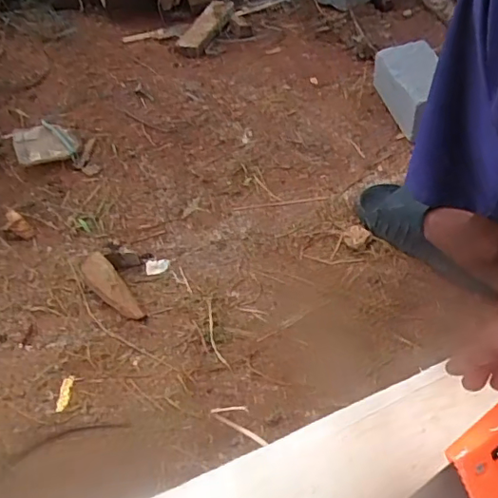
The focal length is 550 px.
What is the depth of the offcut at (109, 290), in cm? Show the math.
Endpoints: (89, 254), (137, 320)
True size ~ 11.7 cm
Apparent size = sqrt((137 - 89)**2 + (320 - 254)**2) = 82 px
Depth = focal length * true size / apparent size = 550 * 11.7 / 82 = 78.5 cm
